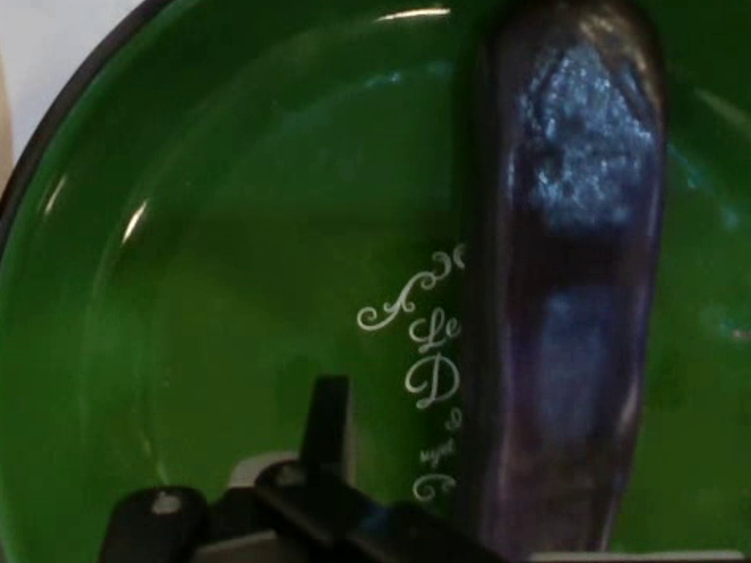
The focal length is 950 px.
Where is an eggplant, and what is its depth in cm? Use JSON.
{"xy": [573, 269], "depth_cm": 20.7}
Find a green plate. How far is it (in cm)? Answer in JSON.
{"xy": [117, 253], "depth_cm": 23.2}
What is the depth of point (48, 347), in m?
0.220
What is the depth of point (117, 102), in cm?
21.0
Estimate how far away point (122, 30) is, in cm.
20.3
